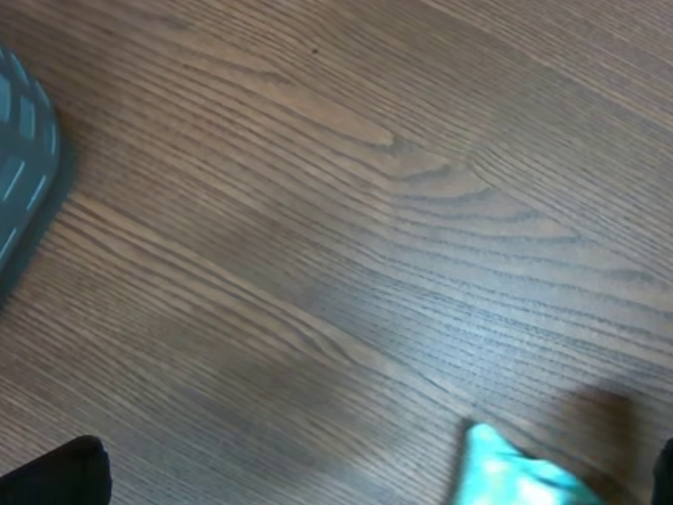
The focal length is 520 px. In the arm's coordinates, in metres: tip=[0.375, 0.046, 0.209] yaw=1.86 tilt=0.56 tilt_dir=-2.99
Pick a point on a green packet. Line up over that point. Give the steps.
Green packet: at (516, 483)
Going straight down, the gripper lands at: (343, 378)
Offset right in the image ≈ 0.104 m
Offset up in the image ≈ -0.061 m
Image right, in the arm's axes = (cos(yaw), sin(yaw)) = (cos(1.86), sin(1.86)) = (-0.285, 0.958)
Image up, in the arm's axes = (-sin(yaw), cos(yaw)) = (-0.958, -0.285)
Move = offset right · image right + offset up · image up = 0.104 · (-0.285, 0.958) + (-0.061) · (-0.958, -0.285) = (0.029, 0.117) m
Goal = tip + move = (0.375, 0.046) + (0.029, 0.117) = (0.404, 0.163) m
Distance to move = √(0.029² + 0.117²) = 0.121 m
Lined up already (within 0.02 m)? 0.121 ≥ 0.02, so no
